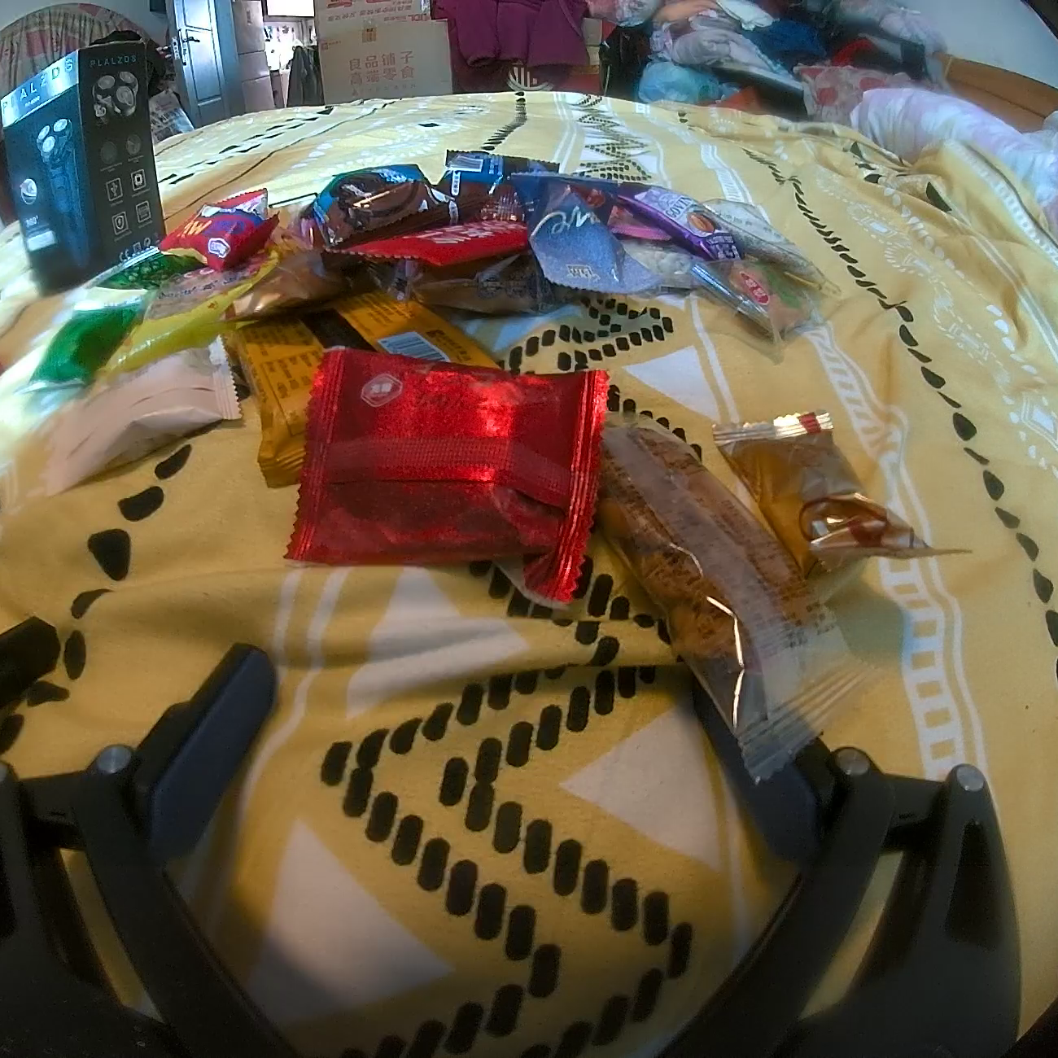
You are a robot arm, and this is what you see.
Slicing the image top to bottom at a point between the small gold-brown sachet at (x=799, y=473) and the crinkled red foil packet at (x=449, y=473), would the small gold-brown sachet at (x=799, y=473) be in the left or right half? Right
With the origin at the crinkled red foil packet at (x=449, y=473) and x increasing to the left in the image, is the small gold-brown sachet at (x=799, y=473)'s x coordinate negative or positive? Negative
